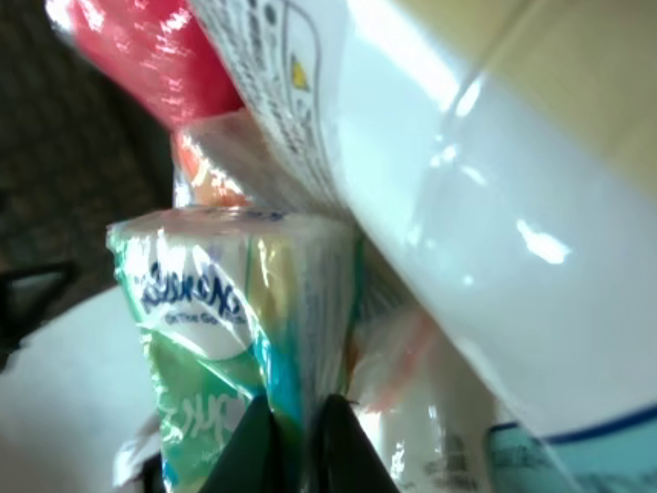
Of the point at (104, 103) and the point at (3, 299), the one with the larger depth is the point at (104, 103).
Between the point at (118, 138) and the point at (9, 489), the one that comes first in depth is the point at (118, 138).
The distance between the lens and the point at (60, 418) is 235.5 cm.
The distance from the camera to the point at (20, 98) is 44.4 cm.
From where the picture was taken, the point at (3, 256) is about 47.2 cm away.
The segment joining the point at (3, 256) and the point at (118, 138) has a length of 16.2 cm.
